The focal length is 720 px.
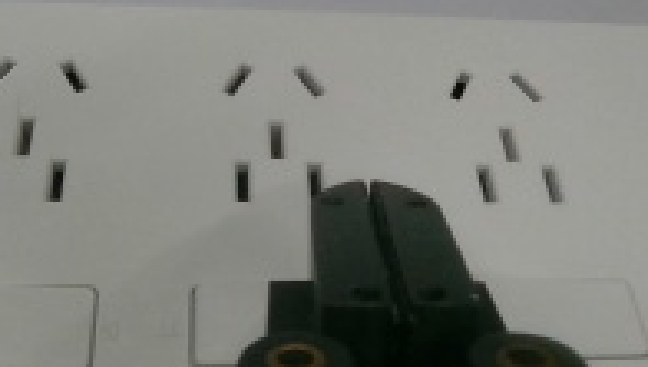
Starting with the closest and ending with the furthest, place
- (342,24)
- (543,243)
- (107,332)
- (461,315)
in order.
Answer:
(461,315), (107,332), (543,243), (342,24)

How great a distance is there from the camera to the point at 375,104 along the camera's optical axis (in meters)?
0.138

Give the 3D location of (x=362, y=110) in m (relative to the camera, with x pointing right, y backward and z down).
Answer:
(0.007, -0.137, -0.014)

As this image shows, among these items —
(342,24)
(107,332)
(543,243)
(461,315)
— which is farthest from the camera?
(342,24)

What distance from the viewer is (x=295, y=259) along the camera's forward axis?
0.114m

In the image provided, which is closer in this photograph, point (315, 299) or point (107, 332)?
point (315, 299)

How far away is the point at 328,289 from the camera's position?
0.081 metres

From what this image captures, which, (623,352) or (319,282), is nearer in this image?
(319,282)

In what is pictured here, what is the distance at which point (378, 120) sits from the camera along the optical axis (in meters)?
0.136

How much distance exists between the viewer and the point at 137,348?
10.5 centimetres

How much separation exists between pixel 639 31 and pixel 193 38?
0.098 m

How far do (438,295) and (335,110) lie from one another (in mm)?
61

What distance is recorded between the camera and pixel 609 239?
12.9cm

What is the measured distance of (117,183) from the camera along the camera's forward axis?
0.120 meters

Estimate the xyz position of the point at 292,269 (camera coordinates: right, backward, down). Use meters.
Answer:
(-0.005, -0.114, 0.014)

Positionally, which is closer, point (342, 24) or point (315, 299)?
point (315, 299)

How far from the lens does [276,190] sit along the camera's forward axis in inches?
4.89

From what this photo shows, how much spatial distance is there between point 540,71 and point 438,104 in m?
0.025

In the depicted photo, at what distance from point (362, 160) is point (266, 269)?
29 millimetres

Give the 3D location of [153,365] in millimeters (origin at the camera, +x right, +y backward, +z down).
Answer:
(-25, -104, 27)

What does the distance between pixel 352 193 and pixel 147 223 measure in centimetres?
3.4

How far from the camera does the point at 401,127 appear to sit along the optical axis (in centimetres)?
13.6
